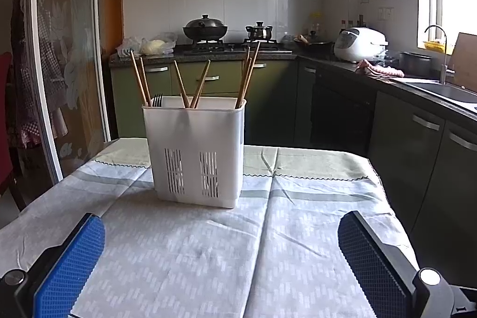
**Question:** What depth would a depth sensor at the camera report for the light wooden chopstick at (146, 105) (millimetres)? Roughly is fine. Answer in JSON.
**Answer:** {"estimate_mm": 399}

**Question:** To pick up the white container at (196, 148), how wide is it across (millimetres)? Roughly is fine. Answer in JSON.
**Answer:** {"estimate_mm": 138}

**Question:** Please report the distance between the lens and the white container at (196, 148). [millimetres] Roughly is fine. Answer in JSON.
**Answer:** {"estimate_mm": 401}

